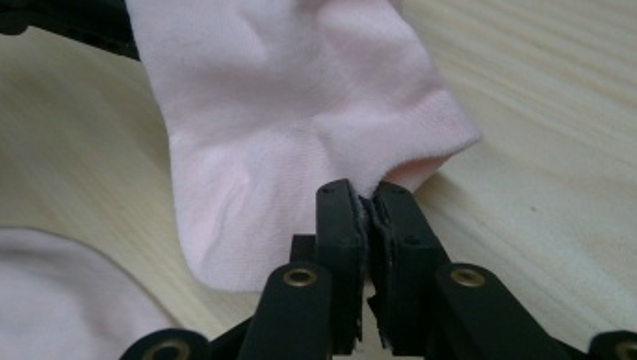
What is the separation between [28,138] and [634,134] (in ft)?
0.73

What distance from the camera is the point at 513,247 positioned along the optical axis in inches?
4.65

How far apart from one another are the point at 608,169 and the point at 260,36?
110mm

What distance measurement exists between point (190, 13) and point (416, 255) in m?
0.07

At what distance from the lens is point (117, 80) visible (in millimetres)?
171

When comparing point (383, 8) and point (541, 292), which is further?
point (541, 292)

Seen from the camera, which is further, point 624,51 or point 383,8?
point 624,51

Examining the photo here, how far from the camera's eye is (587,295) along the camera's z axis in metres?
0.11

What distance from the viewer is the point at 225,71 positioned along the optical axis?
93 mm

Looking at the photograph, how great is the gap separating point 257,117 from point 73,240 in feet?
0.30

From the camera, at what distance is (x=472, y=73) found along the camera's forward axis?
5.60 inches

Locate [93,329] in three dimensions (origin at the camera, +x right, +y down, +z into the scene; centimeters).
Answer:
(-7.2, 4.8, 12.8)

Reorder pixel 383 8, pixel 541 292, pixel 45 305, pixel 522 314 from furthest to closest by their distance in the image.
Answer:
pixel 45 305
pixel 541 292
pixel 383 8
pixel 522 314

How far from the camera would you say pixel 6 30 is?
0.09 meters

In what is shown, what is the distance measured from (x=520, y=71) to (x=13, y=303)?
7.57 inches

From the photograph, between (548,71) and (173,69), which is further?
(548,71)

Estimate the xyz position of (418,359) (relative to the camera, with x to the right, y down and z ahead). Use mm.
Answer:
(28, 50, 111)

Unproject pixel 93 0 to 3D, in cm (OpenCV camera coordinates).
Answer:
(-5.0, -4.0, 9.1)

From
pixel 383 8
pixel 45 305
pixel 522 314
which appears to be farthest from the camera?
pixel 45 305

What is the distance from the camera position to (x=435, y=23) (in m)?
0.15

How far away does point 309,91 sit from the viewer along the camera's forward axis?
97mm

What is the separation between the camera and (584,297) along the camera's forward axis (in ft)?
0.36

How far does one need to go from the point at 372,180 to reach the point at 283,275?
0.04 m
